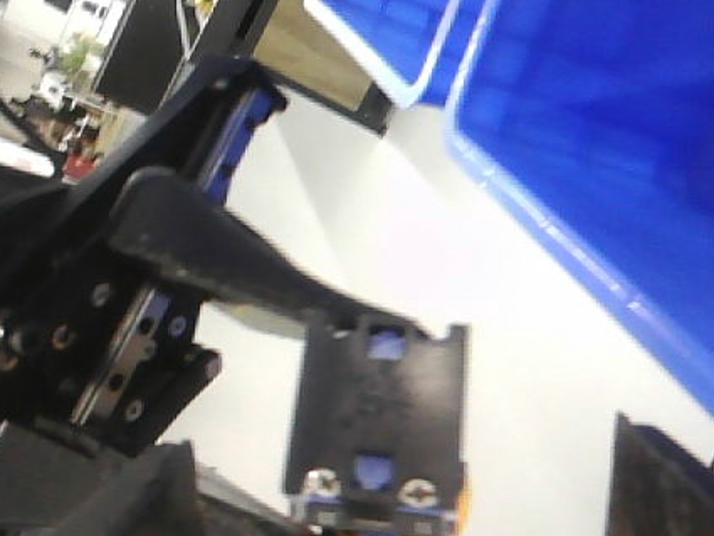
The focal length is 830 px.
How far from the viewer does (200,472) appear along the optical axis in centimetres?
17.3

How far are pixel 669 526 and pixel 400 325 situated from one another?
6.6 centimetres

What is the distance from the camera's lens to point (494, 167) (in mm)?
395

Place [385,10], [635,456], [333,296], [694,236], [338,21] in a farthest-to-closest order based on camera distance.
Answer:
[385,10] → [338,21] → [694,236] → [333,296] → [635,456]

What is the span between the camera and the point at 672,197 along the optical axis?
489 mm

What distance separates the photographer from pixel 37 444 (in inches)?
6.92

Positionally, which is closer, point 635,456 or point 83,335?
point 635,456

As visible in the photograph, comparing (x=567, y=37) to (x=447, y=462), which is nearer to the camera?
(x=447, y=462)

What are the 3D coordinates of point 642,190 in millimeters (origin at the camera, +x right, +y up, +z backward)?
(168, 45, -482)

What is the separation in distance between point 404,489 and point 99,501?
0.187 ft

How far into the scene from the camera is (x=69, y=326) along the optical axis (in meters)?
0.201

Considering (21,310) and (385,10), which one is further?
(385,10)

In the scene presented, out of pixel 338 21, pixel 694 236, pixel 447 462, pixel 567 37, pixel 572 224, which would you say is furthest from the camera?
pixel 338 21

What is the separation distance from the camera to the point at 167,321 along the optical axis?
226 mm

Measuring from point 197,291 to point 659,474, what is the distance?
4.79 inches

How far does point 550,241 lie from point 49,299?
0.206m

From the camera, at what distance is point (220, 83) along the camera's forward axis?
224mm

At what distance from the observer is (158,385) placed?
9.04 inches

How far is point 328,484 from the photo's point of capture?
0.140m

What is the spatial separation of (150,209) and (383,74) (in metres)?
0.418

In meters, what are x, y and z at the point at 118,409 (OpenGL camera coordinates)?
(-0.062, -0.037, -0.220)

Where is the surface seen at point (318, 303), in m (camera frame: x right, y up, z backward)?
(-0.008, -0.007, -0.170)

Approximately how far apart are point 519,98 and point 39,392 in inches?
12.92
